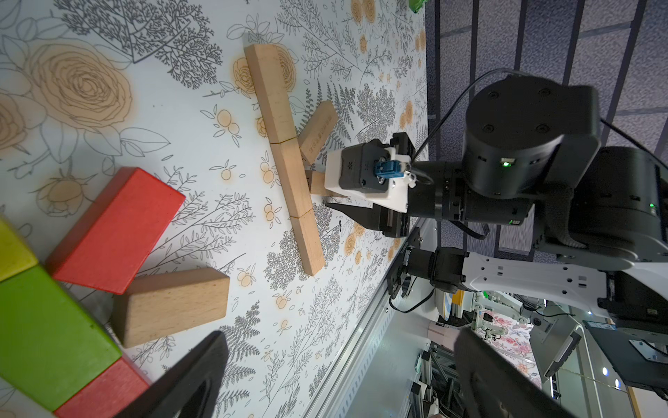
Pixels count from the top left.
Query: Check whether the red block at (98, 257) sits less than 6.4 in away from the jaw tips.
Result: yes
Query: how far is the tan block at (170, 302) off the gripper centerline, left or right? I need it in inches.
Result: 4.1 to the left
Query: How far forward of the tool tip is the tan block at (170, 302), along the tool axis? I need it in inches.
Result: 1.7
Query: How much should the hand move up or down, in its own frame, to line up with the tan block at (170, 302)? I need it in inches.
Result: 1.0 down
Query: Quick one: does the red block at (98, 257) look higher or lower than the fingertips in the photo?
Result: higher
